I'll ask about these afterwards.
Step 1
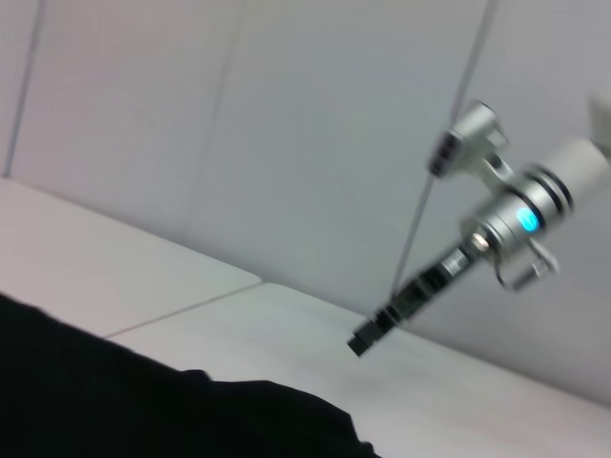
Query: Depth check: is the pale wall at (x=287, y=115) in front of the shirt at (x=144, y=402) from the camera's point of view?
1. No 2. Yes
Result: 1.
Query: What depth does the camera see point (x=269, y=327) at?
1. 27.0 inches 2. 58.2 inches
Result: 1.
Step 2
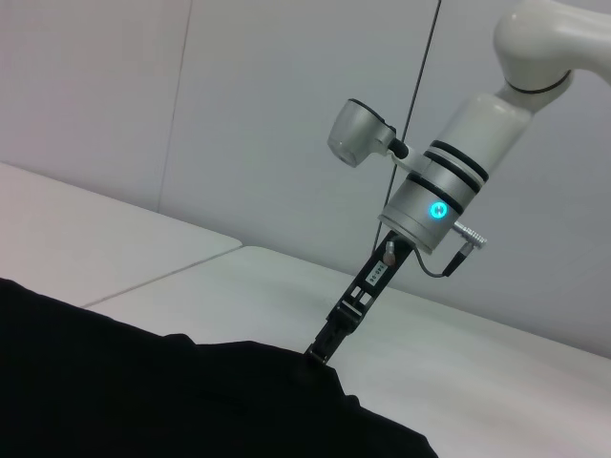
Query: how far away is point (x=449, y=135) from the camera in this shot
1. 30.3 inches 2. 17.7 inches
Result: 2.
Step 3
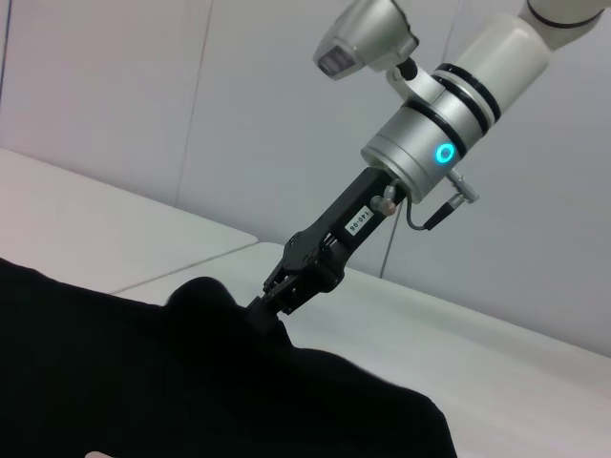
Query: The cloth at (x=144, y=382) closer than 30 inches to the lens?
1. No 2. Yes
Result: 2.
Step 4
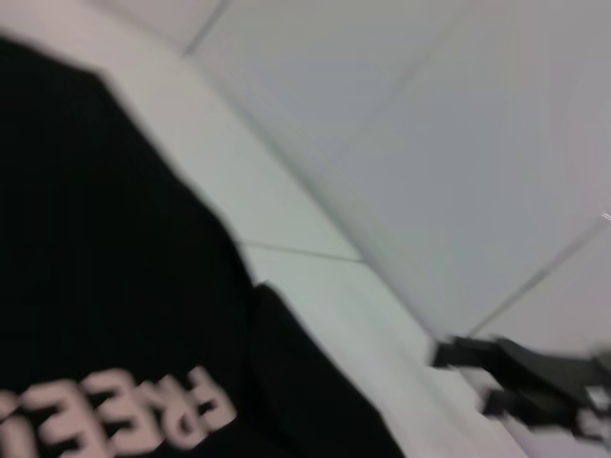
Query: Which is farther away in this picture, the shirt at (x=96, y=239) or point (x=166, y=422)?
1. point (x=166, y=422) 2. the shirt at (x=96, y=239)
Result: 2.
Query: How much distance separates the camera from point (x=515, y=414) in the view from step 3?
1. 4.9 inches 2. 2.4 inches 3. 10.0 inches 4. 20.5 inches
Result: 4.
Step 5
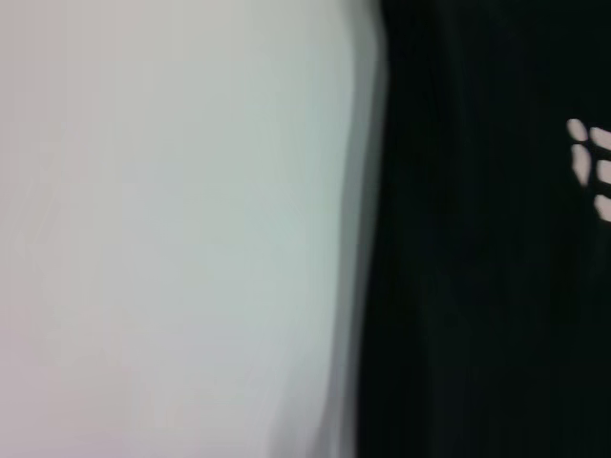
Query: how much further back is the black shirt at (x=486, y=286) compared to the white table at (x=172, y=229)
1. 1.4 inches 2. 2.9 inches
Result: 2.
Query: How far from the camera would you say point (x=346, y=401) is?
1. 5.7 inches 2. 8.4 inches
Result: 2.
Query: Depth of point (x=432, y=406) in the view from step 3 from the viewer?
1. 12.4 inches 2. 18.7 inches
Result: 2.
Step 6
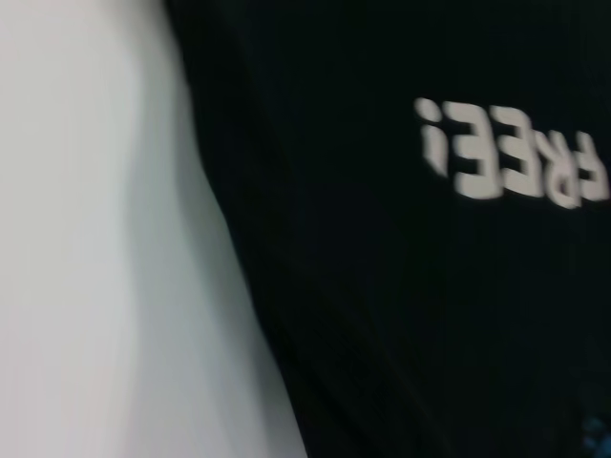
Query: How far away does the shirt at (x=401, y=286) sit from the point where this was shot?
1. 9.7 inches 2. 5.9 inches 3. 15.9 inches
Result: 1.
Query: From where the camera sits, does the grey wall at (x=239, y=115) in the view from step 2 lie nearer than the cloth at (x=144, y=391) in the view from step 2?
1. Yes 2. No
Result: 2.
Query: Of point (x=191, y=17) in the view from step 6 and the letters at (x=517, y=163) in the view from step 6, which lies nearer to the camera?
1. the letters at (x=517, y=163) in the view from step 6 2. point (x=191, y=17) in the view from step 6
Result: 2.
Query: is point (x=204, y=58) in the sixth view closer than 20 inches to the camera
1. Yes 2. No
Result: 1.
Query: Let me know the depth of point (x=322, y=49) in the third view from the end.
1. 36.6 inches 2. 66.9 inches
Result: 1.
